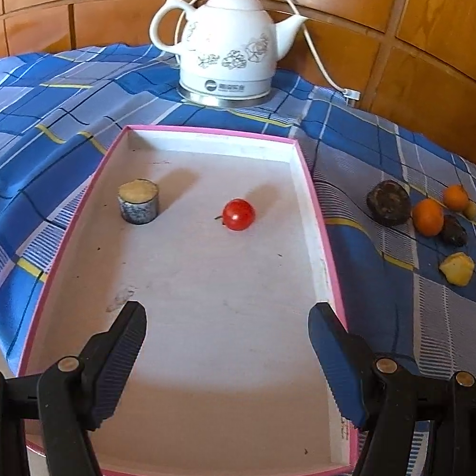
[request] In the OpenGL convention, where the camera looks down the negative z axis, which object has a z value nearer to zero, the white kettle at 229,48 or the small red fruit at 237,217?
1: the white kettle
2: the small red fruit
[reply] 2
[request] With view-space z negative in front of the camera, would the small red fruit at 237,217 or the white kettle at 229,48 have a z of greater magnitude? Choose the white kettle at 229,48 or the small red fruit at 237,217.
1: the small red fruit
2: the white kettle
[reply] 2
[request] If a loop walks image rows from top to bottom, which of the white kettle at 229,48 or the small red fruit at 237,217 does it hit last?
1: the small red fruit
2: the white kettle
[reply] 1
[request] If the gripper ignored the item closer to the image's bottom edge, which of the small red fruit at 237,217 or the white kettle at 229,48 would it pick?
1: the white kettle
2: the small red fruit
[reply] 1
